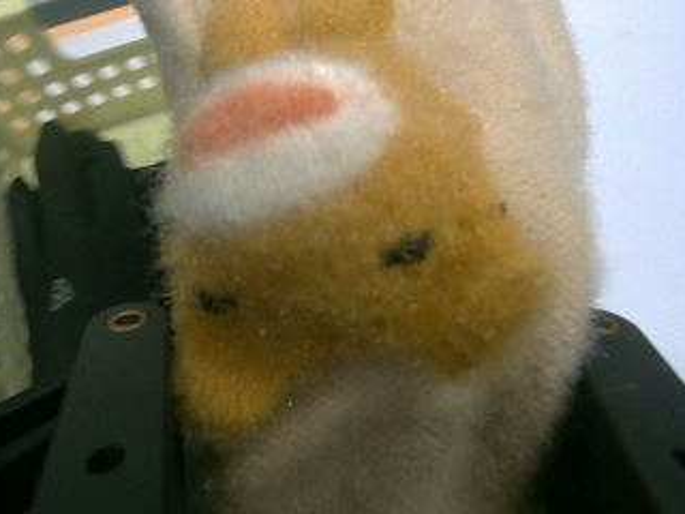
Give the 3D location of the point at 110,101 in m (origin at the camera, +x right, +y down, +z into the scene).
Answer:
(-0.128, -0.085, 0.245)

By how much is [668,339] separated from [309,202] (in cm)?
25.2

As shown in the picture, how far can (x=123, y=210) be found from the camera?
0.705ft

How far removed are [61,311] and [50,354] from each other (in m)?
0.02

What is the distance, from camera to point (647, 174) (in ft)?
0.87

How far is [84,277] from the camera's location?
20.5 centimetres

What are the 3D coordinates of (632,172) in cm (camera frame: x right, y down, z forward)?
(15.8, -4.6, 26.6)

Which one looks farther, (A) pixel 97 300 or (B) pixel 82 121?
(B) pixel 82 121

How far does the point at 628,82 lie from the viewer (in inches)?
11.15

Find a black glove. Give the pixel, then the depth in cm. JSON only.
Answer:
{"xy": [78, 236], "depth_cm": 21.0}

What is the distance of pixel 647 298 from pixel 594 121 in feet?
0.34

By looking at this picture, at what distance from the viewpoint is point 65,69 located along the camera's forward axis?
0.22 m

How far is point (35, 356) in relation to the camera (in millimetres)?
206

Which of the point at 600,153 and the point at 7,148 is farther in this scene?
the point at 600,153

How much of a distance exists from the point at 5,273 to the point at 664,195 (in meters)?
0.34

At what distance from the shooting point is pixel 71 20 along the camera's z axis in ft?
0.90

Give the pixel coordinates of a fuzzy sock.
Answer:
[367,266]

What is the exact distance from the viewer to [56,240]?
21.1 cm

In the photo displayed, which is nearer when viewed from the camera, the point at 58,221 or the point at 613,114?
the point at 58,221
